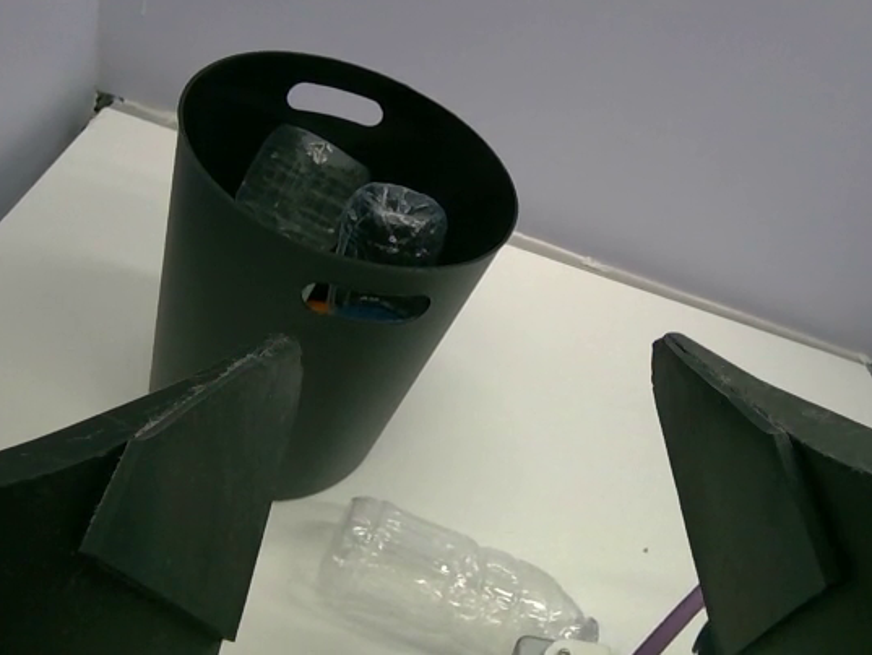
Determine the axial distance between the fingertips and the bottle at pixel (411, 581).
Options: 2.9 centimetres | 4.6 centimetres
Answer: 2.9 centimetres
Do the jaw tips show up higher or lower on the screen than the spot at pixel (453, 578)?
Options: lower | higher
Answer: higher
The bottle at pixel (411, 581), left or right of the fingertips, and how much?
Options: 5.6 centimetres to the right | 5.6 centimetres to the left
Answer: 5.6 centimetres to the left
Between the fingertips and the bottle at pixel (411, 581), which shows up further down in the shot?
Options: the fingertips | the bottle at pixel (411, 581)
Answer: the bottle at pixel (411, 581)
